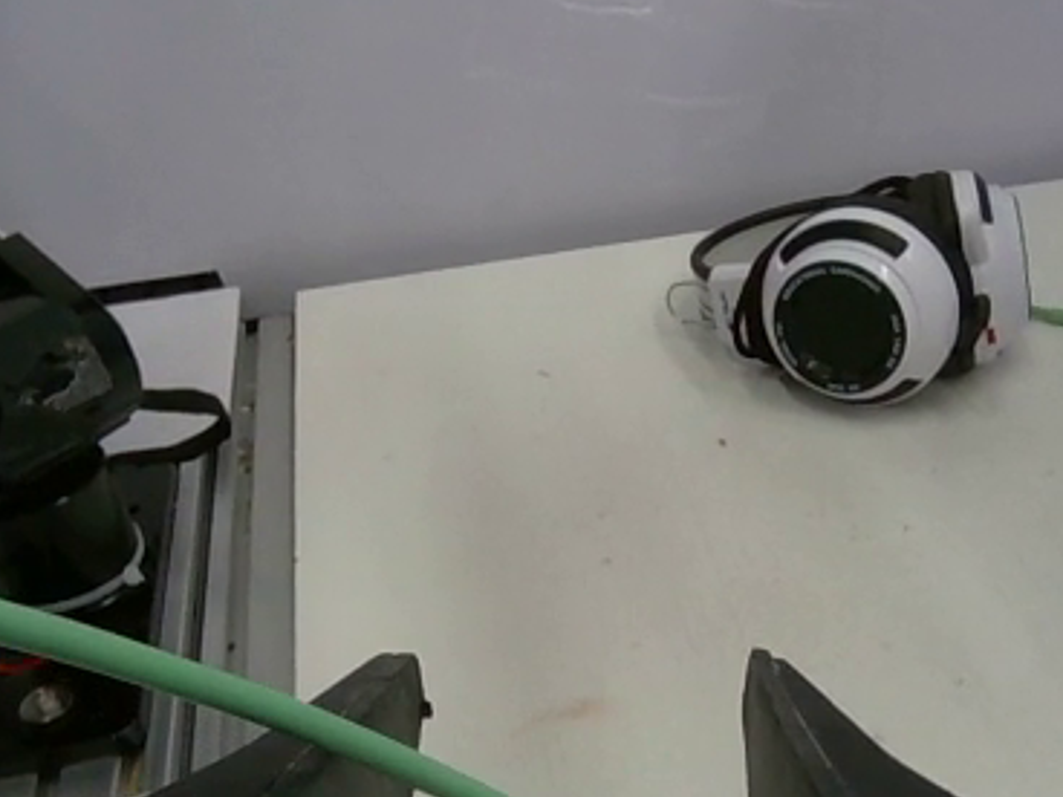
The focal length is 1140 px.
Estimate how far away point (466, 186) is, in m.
0.733
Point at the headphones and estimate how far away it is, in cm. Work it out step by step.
Position in the image: (891, 284)
Opposite edges: (724, 334), (1022, 254)
Span in pixels = √((1022 - 724)² + (334 - 254)²) = 309 px
Real span ≈ 14.9 cm
Depth = focal length × real span / span in pixels = 1140 × 14.9 / 309 = 55.0 cm
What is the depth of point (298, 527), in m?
0.523
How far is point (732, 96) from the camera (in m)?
0.736
